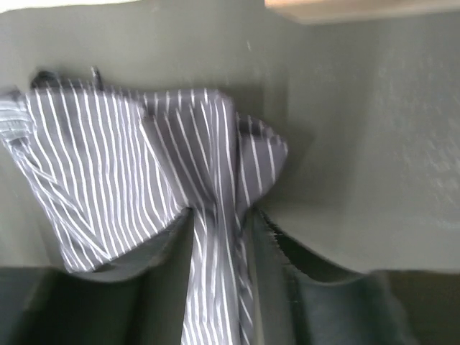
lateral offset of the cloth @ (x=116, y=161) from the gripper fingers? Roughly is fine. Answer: From here, 0.06 m left.
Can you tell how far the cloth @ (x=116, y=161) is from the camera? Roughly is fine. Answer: Estimated at 0.16 m.
